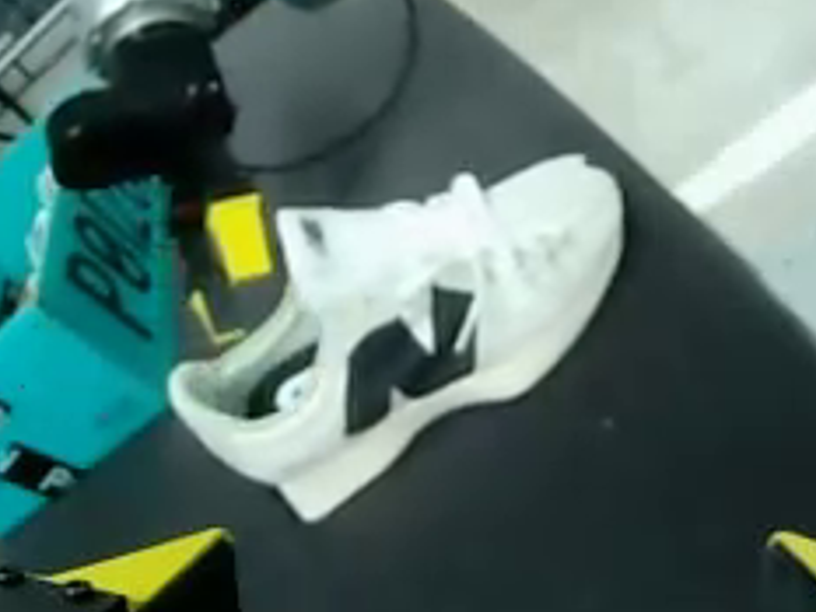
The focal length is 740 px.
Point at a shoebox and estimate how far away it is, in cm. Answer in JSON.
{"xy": [29, 368], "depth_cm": 48.3}
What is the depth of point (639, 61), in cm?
178.1
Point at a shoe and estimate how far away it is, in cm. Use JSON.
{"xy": [436, 306], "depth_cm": 39.4}
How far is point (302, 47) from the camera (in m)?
0.863
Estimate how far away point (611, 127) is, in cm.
168.7
